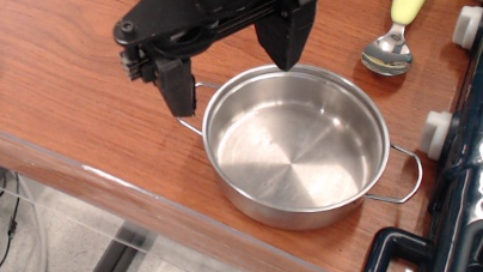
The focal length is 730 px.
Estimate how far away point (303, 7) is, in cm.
31.8
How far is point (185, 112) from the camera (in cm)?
33.2
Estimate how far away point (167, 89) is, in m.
0.309
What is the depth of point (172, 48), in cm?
30.1
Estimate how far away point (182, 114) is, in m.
0.332
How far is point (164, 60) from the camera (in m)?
0.298
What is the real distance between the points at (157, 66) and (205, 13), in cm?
3.0
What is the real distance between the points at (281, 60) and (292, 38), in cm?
2.3
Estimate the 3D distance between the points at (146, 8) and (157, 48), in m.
0.017
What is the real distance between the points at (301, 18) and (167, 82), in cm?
6.8
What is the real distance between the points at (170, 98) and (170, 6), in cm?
4.4
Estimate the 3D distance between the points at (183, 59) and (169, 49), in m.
0.007
